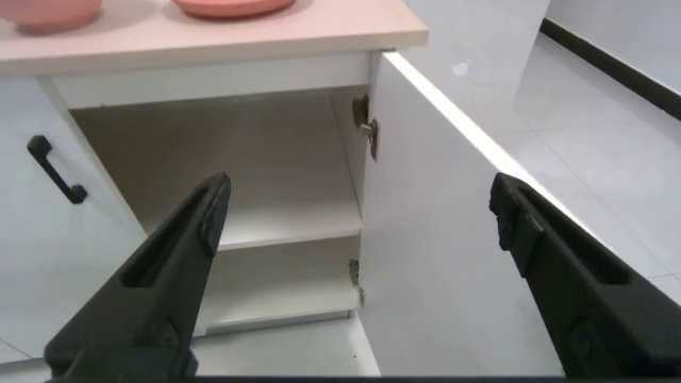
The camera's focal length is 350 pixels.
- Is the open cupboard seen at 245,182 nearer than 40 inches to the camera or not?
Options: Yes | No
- Yes
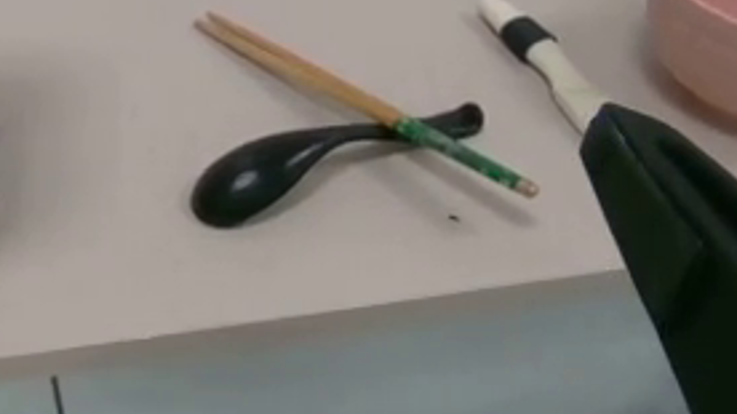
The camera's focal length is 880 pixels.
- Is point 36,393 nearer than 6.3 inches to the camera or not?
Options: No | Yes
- No
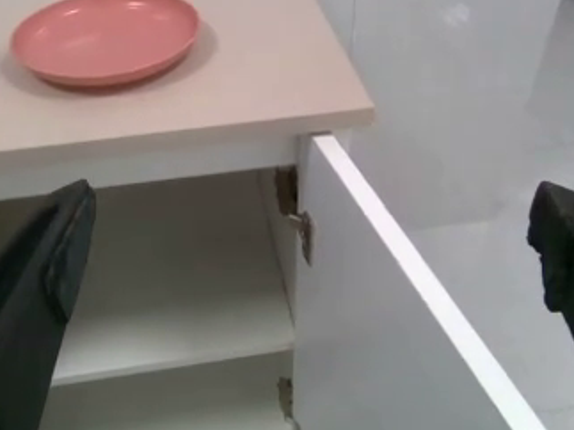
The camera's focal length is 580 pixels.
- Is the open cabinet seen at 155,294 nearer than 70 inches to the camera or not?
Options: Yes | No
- Yes
